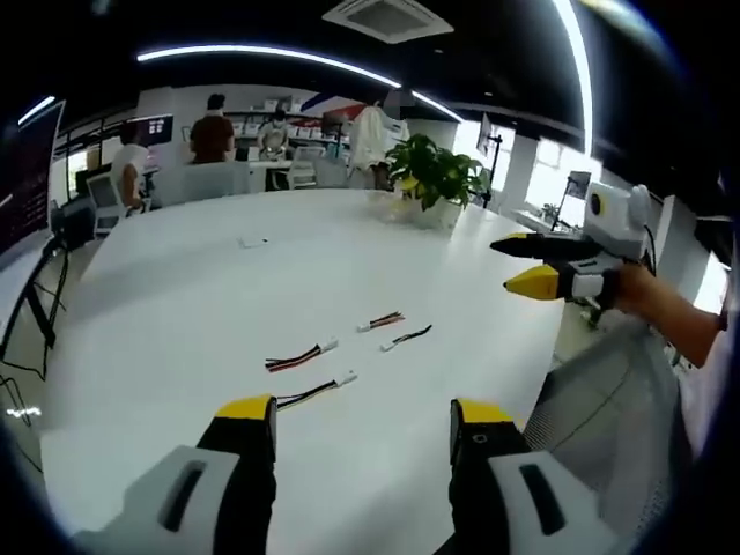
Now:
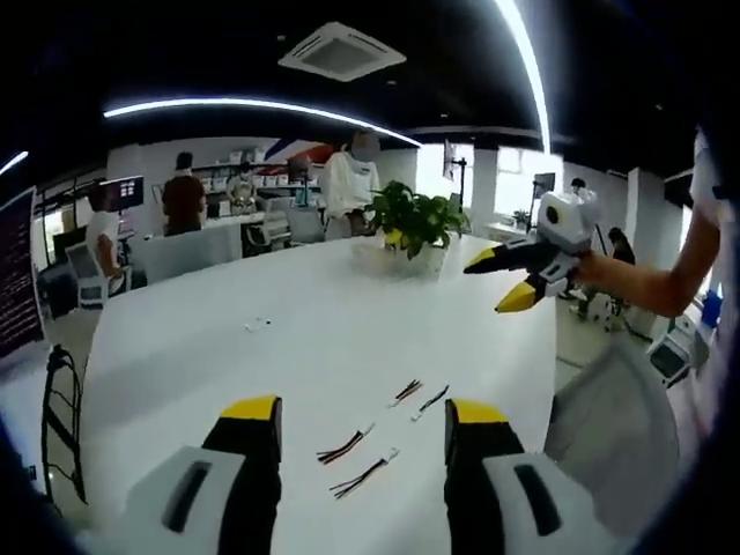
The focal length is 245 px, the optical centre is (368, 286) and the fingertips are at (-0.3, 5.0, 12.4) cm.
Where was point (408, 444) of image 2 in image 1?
[370, 372]
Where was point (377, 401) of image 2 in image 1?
[347, 323]
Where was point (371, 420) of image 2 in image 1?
[334, 337]
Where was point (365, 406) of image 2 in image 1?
[335, 325]
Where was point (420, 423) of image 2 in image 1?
[390, 355]
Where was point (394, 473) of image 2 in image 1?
[346, 397]
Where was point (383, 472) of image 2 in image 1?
[332, 393]
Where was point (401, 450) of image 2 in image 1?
[360, 376]
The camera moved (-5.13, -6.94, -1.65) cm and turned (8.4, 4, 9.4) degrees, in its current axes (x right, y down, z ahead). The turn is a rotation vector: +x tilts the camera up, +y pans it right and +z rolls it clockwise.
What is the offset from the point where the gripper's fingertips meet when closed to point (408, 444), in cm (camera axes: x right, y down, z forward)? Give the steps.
Match in image 1: (370, 372)
Lens distortion: too large to triangulate
Depth by eye ~ 27.0 cm
Right of the camera ~ 5.4 cm
Down from the camera ~ 20.8 cm
From the fingertips = (right, down, depth) - fingertips = (5.4, 20.8, 27.0) - (-0.3, 5.0, 12.4) = (5.7, 15.8, 14.6) cm
Between the fingers? no
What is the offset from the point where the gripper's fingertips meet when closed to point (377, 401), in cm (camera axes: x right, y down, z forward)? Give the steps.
Match in image 1: (347, 323)
Lens distortion: small
Corrected for the turn = (347, 323) rotated by (-8.4, -4, -9.4) degrees = (338, 366)
Parallax in x = 338 - 377 = -39 px
Pixels from centre = 338 - 368 = -30 px
Depth = (focal length * move right - pixels from centre * move ahead) / parallax = (245 * (-5.13) - (-30) * (-1.65)) / (-39) = (-1256.85 - 49.5) / (-39) = -1306.35 / (-39) = 33.5 cm
Right of the camera ~ 1.4 cm
Down from the camera ~ 17.1 cm
From the fingertips = (right, down, depth) - fingertips = (1.4, 17.1, 33.5) - (-0.3, 5.0, 12.4) = (1.7, 12.1, 21.1) cm
Between the fingers? no
